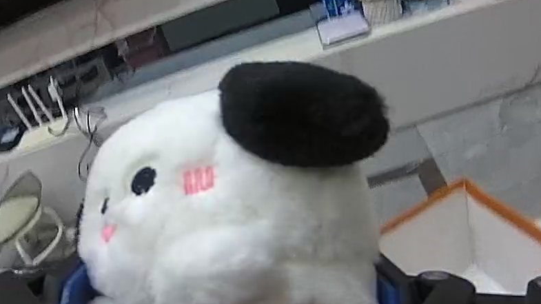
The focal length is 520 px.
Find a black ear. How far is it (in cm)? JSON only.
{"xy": [293, 114], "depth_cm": 9.6}
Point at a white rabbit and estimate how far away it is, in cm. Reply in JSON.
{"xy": [227, 216], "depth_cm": 9.4}
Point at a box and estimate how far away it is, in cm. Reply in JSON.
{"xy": [465, 232], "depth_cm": 45.6}
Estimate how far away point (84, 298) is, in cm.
10.7
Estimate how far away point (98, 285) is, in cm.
10.6
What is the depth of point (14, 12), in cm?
161.0
